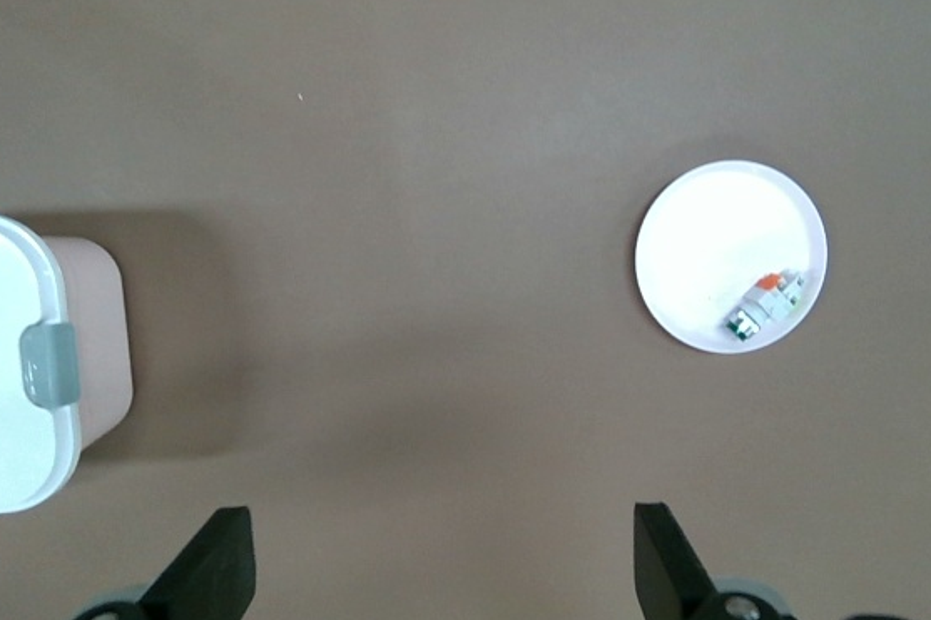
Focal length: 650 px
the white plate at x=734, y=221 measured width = 18.5 centimetres.
